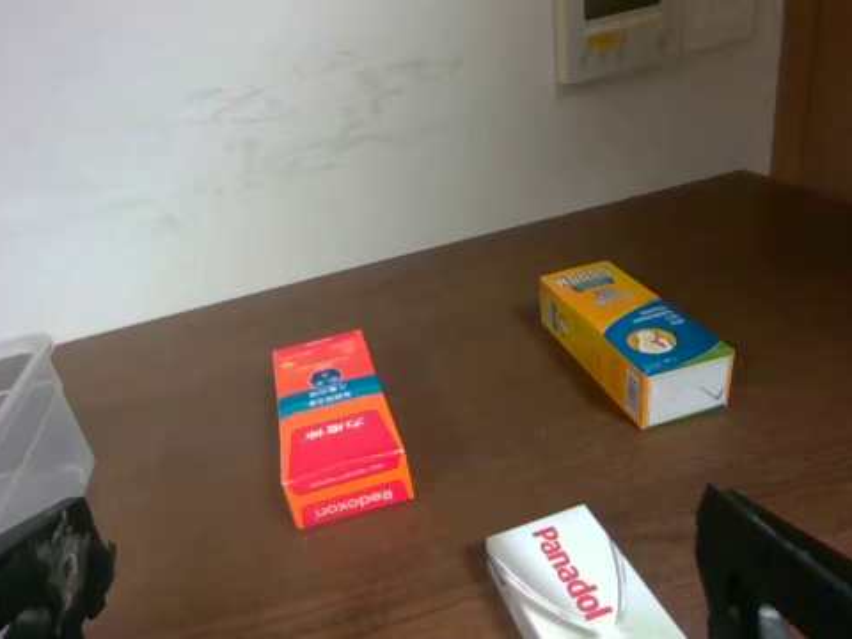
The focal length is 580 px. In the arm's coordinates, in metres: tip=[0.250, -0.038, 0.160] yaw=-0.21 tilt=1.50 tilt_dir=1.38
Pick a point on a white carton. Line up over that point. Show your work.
White carton: pixel (581, 577)
Where the gripper would land: below the image
Gap right in the image ≈ 0.060 m
Gap up in the image ≈ 0.095 m
Image right, in the arm's axes = (cos(yaw), sin(yaw)) = (cos(-0.21), sin(-0.21)) = (0.978, -0.208)
Image up, in the arm's axes = (-sin(yaw), cos(yaw)) = (0.208, 0.978)
Move = gap right × image right + gap up × image up = 0.060 × (0.978, -0.208) + 0.095 × (0.208, 0.978) = (0.078, 0.080) m
Goal = tip + move = (0.250, -0.038) + (0.078, 0.080) = (0.328, 0.042) m
Distance to move = √(0.078² + 0.080²) = 0.112 m
Lined up before moving (within 0.02 m)? 0.112 ≥ 0.02, so no
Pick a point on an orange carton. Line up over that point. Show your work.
Orange carton: pixel (338, 435)
Where the gripper would land: below the image
Gap right in the image ≈ -0.049 m
Gap up in the image ≈ 0.192 m
Image right, in the arm's axes = (cos(yaw), sin(yaw)) = (cos(-0.21), sin(-0.21)) = (0.978, -0.208)
Image up, in the arm's axes = (-sin(yaw), cos(yaw)) = (0.208, 0.978)
Move = gap right × image right + gap up × image up = -0.049 × (0.978, -0.208) + 0.192 × (0.208, 0.978) = (-0.008, 0.198) m
Goal = tip + move = (0.250, -0.038) + (-0.008, 0.198) = (0.242, 0.160) m
Distance to move = √((-0.008)² + 0.198²) = 0.198 m
Lined up before moving (within 0.02 m)? 0.198 ≥ 0.02, so no
